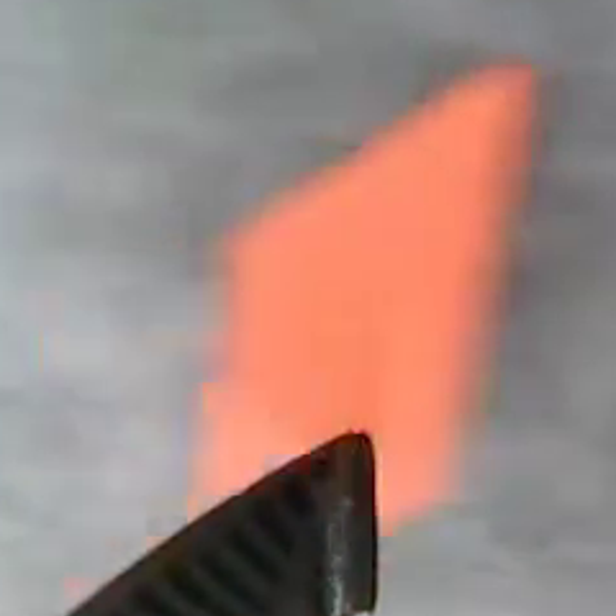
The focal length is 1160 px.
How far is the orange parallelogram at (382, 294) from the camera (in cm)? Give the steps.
True span ≈ 3.2 cm
Opposite edges: (218, 260), (497, 319)
Span in the image = √((497 − 218)² + (319 − 260)²) = 285 px
Depth = focal length × true span / span in the image = 1160 × 3.2 / 285 = 13.0 cm
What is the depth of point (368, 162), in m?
0.12
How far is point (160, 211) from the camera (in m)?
0.13
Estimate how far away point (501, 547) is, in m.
0.14
